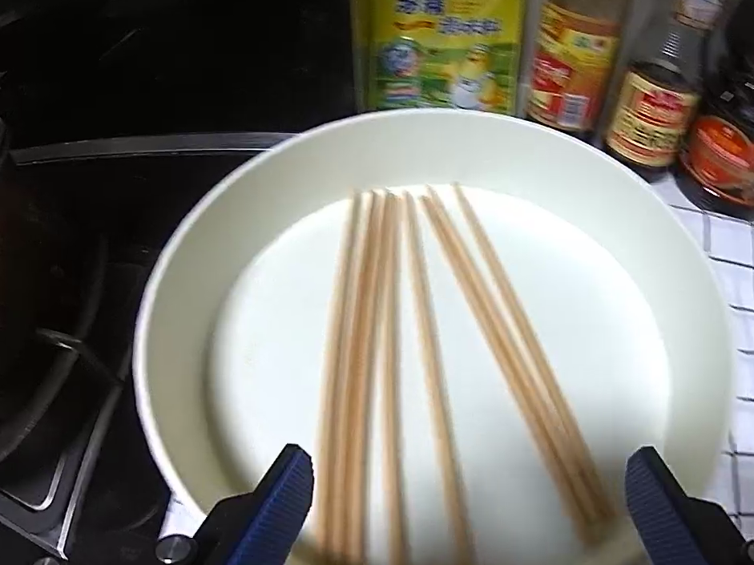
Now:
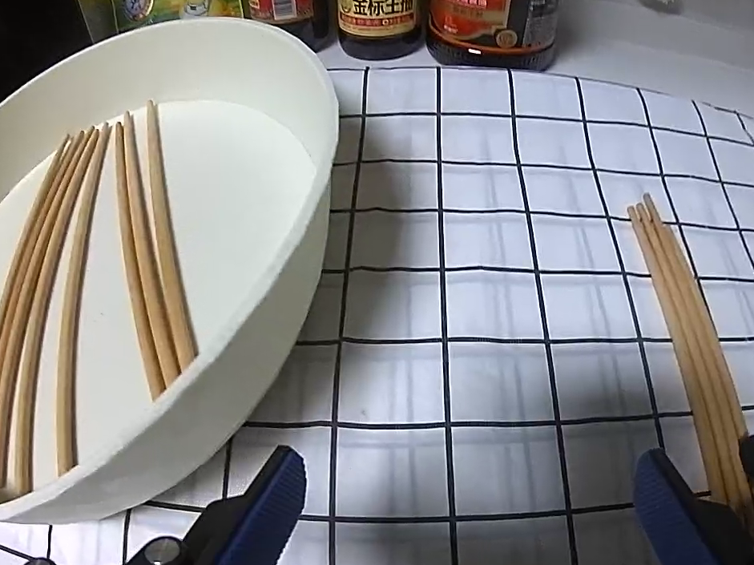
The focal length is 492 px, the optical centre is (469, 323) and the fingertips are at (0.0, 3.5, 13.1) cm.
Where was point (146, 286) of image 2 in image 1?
[523, 375]
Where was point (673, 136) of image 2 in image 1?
out of view
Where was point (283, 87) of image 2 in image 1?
[623, 222]
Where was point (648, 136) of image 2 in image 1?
out of view
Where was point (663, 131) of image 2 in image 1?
out of view
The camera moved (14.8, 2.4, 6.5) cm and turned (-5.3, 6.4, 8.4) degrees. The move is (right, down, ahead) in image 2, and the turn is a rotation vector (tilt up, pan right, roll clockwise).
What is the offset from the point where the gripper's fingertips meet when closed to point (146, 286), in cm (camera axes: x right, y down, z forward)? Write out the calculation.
Match in image 1: (523, 375)
Lens distortion: too large to triangulate
Depth ≈ 18.6 cm
Right of the camera ≈ -14.6 cm
Down from the camera ≈ -1.7 cm
Offset = (right, down, depth) - fingertips = (-14.6, -1.7, 18.6) - (0.0, 3.5, 13.1) = (-14.6, -5.2, 5.5) cm
Between the fingers? no
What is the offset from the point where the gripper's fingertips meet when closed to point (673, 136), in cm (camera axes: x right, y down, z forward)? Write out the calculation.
Match in image 1: out of view, so can't triangulate
Depth ≈ 29.5 cm
Right of the camera ≈ 13.8 cm
Down from the camera ≈ -12.6 cm
Offset = (right, down, depth) - fingertips = (13.8, -12.6, 29.5) - (0.0, 3.5, 13.1) = (13.8, -16.1, 16.4) cm
Between the fingers? no
